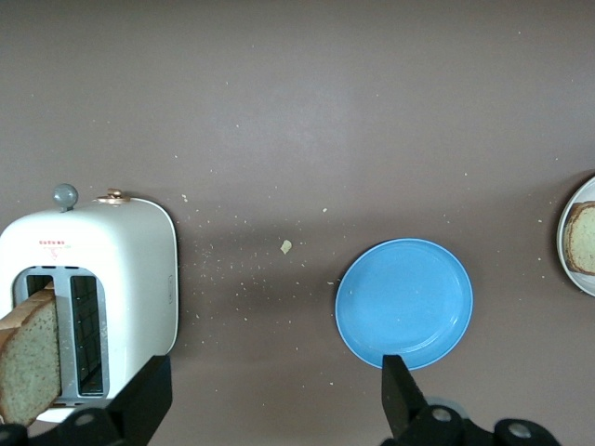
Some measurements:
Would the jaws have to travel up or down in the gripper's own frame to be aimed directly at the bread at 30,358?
down
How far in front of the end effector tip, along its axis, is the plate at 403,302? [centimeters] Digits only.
35.8
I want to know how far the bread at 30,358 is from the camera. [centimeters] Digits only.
32.3
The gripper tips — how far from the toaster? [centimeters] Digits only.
25.7
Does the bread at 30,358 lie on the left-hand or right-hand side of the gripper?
left
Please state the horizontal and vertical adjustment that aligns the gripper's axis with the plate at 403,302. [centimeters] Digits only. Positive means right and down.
(16.1, 8.0)
